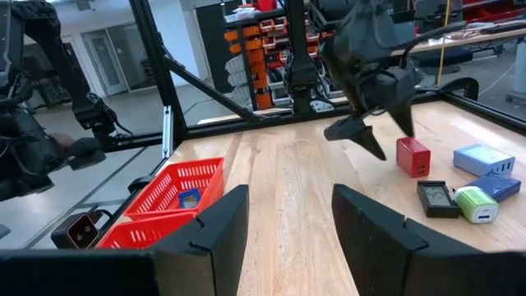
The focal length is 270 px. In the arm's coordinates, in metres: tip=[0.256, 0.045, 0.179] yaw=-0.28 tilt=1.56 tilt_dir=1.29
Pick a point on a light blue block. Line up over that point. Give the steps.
Light blue block: pixel (479, 159)
Going straight down, the gripper lands: below the image
Error right in the image ≈ 0.269 m
Error up in the image ≈ 0.247 m
Image right, in the arm's axes = (cos(yaw), sin(yaw)) = (cos(-0.28), sin(-0.28)) = (0.961, -0.276)
Image up, in the arm's axes = (-sin(yaw), cos(yaw)) = (0.276, 0.961)
Move = error right · image right + error up · image up = 0.269 · (0.961, -0.276) + 0.247 · (0.276, 0.961) = (0.327, 0.163) m
New position = tip + move = (0.256, 0.045) + (0.327, 0.163) = (0.583, 0.208) m
Distance to move = √(0.327² + 0.163²) = 0.365 m
Already lined up (within 0.02 m)? 0.365 ≥ 0.02, so no
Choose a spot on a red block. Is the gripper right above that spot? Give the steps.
Red block: pixel (413, 154)
Going straight down, the gripper lands: below the image
Error right in the image ≈ 0.190 m
Error up in the image ≈ 0.273 m
Image right, in the arm's axes = (cos(yaw), sin(yaw)) = (cos(-0.28), sin(-0.28)) = (0.961, -0.276)
Image up, in the arm's axes = (-sin(yaw), cos(yaw)) = (0.276, 0.961)
Move = error right · image right + error up · image up = 0.190 · (0.961, -0.276) + 0.273 · (0.276, 0.961) = (0.258, 0.210) m
New position = tip + move = (0.256, 0.045) + (0.258, 0.210) = (0.514, 0.255) m
Distance to move = √(0.258² + 0.210²) = 0.333 m
Lined up (within 0.02 m)? 0.333 ≥ 0.02, so no
